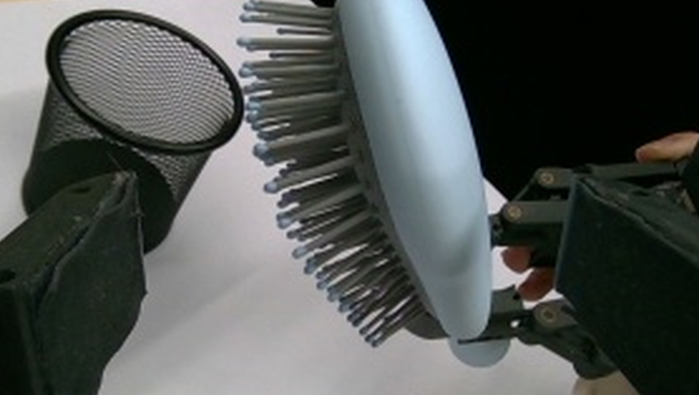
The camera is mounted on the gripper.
| farther target (the spot at 81,237, the spot at 262,363) | The spot at 262,363. |
| the spot at 624,237 observed depth | 87 mm. |
| camera-to-spot at 690,275 distance | 75 mm. |
| proximity winner the spot at 149,192 vs the spot at 597,290 | The spot at 597,290. |
| distance from camera to the spot at 310,310 | 341 mm. |
